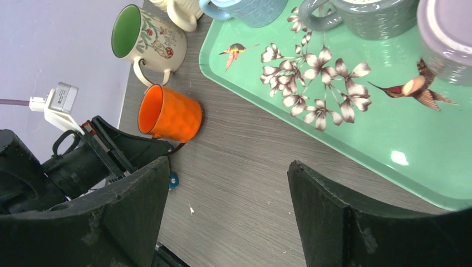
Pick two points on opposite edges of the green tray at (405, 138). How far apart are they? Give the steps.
True size ≈ 14.0 cm
Edges: (325, 143), (383, 41)
Size in the image = √((383 - 325)² + (143 - 41)²) = 117 px
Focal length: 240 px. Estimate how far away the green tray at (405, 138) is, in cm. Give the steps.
Distance = focal length · true size / size in the image = 240 · 14.0 / 117 = 28.7 cm
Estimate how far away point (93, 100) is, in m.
0.652
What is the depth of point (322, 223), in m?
0.094
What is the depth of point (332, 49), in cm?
31.9
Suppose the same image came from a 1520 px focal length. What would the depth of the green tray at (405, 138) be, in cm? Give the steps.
Distance = focal length · true size / size in the image = 1520 · 14.0 / 117 = 181.9 cm
